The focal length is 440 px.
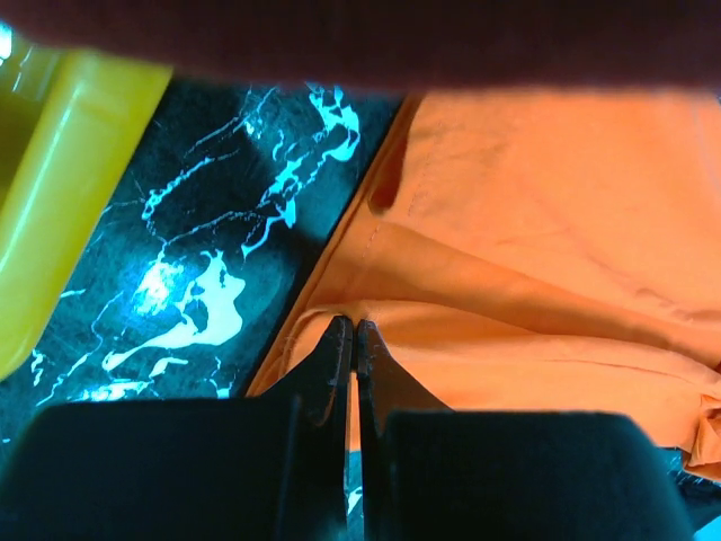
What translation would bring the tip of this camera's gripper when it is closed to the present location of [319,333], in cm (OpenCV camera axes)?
(-1.5, 0.3, 2.2)

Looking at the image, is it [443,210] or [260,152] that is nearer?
[260,152]

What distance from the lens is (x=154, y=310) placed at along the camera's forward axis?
15.0cm

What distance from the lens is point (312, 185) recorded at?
0.149 meters

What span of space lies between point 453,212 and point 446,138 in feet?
0.094

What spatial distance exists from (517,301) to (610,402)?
17.4cm

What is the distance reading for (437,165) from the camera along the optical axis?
15.8 centimetres

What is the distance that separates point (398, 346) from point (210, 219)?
0.313 ft

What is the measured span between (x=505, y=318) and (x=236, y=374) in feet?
0.446

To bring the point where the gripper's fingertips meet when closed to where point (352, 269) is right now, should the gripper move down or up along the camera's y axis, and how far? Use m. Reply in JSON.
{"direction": "up", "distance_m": 0.021}

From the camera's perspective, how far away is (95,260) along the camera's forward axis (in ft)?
0.438

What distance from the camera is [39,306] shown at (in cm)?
7.6

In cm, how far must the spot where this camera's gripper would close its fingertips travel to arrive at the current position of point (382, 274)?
3.9

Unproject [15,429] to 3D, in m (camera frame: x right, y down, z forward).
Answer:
(-0.121, 0.054, 0.152)

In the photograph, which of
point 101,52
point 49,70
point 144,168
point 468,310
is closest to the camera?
point 101,52

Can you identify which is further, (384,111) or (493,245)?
(493,245)

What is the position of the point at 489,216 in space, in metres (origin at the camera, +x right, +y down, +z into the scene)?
(0.052, -0.024, 0.180)

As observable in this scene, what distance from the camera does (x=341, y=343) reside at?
0.118m

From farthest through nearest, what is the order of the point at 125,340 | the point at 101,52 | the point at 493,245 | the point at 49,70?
the point at 493,245 > the point at 125,340 > the point at 49,70 > the point at 101,52

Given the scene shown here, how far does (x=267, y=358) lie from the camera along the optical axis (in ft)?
0.592

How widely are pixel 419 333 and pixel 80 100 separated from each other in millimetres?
155

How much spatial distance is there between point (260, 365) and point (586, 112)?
16.6cm

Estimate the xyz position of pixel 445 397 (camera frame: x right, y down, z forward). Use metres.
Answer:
(0.045, 0.067, 0.238)

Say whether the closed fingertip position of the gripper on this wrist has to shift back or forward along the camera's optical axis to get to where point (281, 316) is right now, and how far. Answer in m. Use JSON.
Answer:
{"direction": "forward", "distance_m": 0.023}

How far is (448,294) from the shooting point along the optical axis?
203 mm

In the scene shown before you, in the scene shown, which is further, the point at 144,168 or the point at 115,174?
the point at 144,168

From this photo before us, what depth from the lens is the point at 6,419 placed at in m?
0.148
